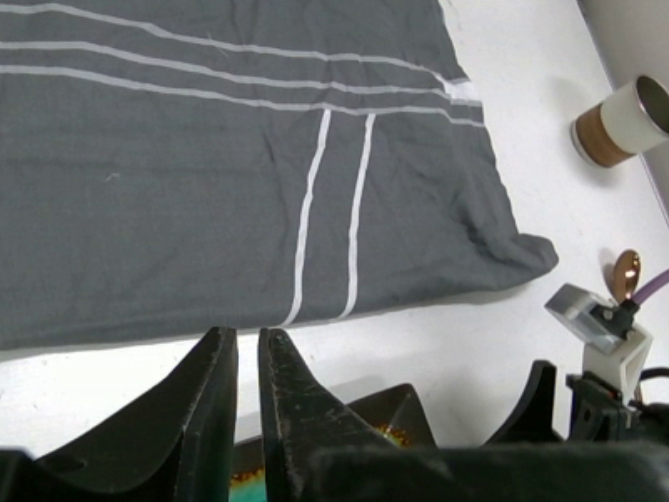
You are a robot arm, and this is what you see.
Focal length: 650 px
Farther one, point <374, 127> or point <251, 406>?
That would be point <374, 127>.
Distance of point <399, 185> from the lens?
About 21.7 inches.
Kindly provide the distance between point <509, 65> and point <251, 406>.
~20.1 inches
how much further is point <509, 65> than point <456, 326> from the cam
It's 7.8 inches deeper.
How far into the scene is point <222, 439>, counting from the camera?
I'd estimate 4.9 inches.
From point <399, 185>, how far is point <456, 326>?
I get 4.9 inches.
